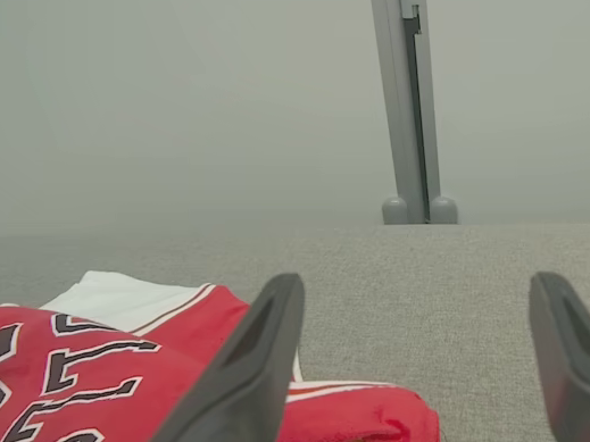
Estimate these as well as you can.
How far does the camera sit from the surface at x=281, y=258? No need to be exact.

Roughly 18in.

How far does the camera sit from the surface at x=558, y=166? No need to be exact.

Roughly 28in.

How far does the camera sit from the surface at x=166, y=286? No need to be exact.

Roughly 18in.

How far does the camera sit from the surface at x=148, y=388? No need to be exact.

Roughly 11in.

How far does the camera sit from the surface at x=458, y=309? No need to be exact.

Roughly 14in.

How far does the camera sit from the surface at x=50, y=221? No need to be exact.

Roughly 42in.

